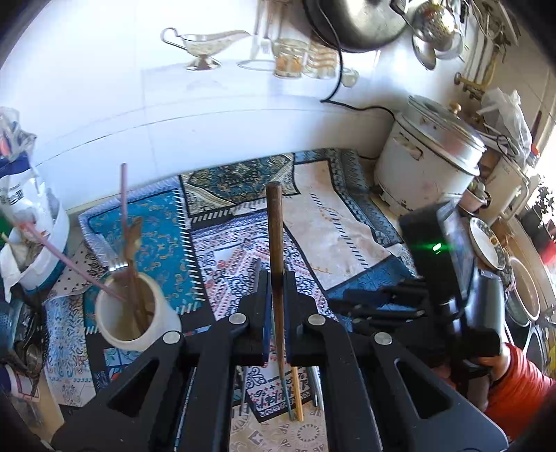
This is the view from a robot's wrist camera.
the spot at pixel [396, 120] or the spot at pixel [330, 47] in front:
The spot at pixel [330, 47]
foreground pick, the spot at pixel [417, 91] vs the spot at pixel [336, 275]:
The spot at pixel [336, 275]
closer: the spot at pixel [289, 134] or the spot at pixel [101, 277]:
The spot at pixel [101, 277]
